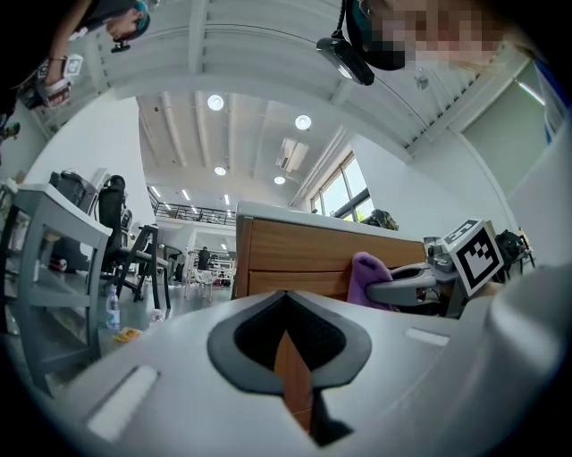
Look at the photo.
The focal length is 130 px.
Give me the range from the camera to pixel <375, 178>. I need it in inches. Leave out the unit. 119.9
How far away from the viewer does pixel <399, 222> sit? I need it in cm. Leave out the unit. 239.5
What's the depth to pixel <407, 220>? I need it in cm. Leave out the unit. 219.6
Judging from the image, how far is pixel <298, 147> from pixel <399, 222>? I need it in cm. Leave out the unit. 448.6
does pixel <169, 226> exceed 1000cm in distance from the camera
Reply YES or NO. NO.
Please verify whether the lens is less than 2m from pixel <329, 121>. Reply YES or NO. NO.
